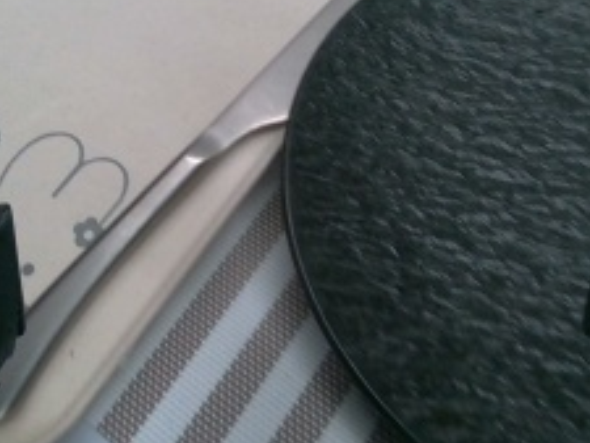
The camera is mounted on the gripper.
Input: what is distance of point (x=119, y=137) to the camera
Answer in mm.
Output: 213
Input: Depth estimate for point (x=289, y=195), please. Answer in mm.
Output: 177
Input: Which one is closer up, point (x=517, y=344) or point (x=232, y=66)?
Output: point (x=517, y=344)
Input: i need the depth for point (x=177, y=234)
Answer in mm.
Output: 198
Input: Are the camera and point (x=247, y=61) separated by more than 450 millimeters? (yes/no)
Output: no
Input: please estimate depth for point (x=108, y=69)
Answer in mm.
Output: 225
Input: Point (x=247, y=61) to point (x=517, y=344), how far in mm?
Output: 140
